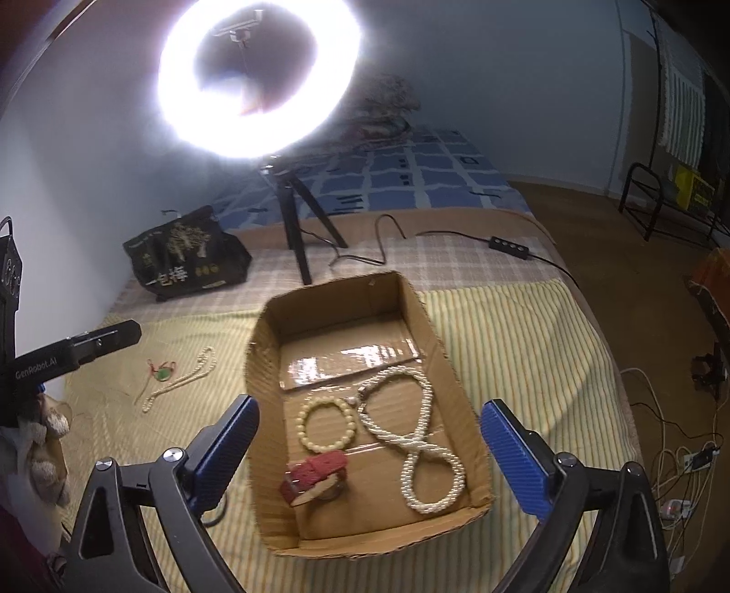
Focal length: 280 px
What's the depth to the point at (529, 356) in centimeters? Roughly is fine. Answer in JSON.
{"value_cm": 28}

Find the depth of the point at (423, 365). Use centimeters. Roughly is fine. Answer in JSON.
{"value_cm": 29}

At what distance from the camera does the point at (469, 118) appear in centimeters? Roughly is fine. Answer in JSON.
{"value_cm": 119}

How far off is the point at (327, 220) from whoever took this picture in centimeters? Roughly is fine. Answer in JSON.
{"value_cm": 44}

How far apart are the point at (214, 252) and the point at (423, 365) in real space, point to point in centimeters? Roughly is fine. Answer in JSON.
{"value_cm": 37}

